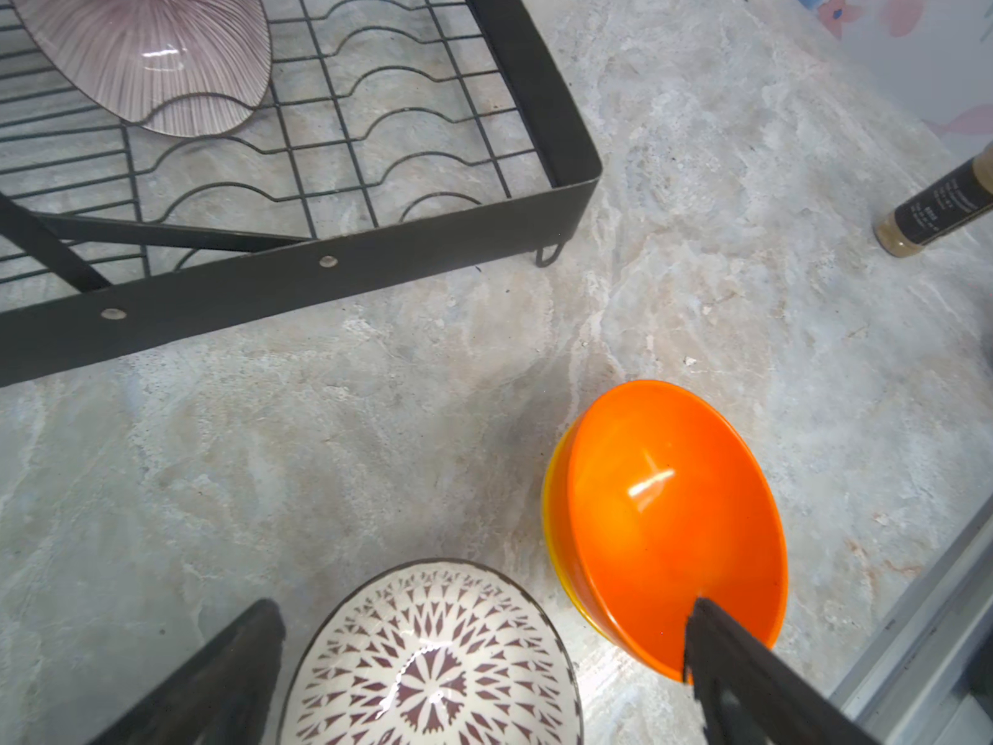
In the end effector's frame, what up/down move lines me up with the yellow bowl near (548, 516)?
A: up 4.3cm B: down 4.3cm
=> B
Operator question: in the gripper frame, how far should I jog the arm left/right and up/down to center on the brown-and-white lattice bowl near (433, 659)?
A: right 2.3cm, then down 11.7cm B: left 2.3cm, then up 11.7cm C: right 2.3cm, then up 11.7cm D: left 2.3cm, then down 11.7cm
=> D
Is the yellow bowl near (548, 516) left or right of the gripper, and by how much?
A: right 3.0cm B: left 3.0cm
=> A
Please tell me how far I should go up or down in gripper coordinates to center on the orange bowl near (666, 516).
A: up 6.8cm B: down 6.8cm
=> B
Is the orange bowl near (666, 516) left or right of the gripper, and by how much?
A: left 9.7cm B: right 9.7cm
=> B
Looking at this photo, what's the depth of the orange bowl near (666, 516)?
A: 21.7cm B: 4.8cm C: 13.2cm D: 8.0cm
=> A
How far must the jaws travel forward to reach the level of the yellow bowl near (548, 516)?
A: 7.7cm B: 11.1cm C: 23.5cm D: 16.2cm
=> A
